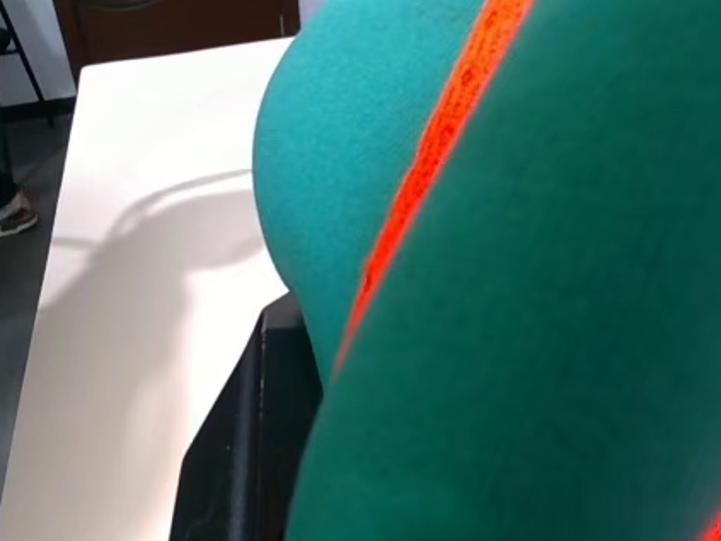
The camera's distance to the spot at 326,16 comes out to 3 inches.
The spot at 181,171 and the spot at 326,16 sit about 16 inches from each other.
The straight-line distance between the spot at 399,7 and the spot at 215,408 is 2 inches.
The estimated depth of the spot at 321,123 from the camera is 3 inches.
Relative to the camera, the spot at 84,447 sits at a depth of 12 inches.
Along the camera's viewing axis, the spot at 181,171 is 19 inches out.
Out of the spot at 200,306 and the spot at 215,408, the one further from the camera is the spot at 200,306.
